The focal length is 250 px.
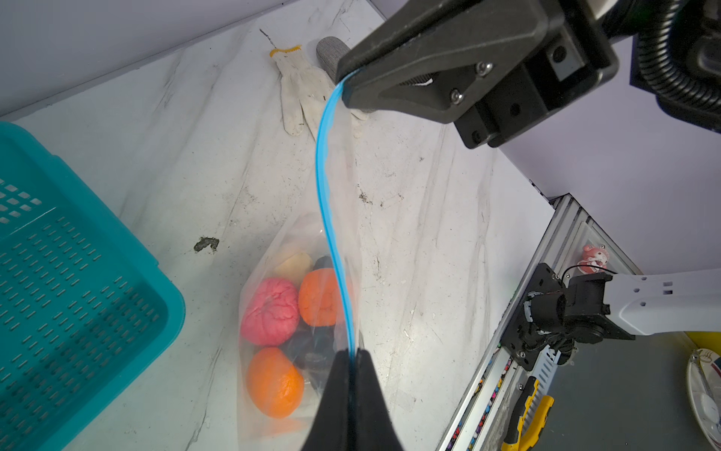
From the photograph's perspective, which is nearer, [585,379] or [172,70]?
[172,70]

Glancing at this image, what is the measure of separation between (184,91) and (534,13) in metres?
0.47

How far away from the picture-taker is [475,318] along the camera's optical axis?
45.1 cm

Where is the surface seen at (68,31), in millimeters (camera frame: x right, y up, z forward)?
(-373, 233, 330)

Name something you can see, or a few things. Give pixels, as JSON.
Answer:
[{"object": "light-blue zipper", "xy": [324, 187]}, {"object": "pink ball", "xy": [269, 312]}]

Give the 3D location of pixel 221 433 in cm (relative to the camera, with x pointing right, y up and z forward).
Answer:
(-16.0, -23.8, 30.5)

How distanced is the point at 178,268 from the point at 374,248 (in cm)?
28.5

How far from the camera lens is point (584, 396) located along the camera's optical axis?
0.47 m

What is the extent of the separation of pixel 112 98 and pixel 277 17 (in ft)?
1.05

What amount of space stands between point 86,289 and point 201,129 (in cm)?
24.4

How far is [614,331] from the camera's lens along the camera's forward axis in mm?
354

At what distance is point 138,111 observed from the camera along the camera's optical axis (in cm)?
37.7

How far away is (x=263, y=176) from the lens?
1.335 feet

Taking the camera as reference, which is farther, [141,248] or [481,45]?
[141,248]

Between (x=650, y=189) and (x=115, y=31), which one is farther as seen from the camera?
(x=650, y=189)

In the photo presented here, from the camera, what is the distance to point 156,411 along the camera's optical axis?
0.29 m

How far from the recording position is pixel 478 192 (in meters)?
0.54

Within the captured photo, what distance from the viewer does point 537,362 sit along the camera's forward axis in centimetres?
46.1
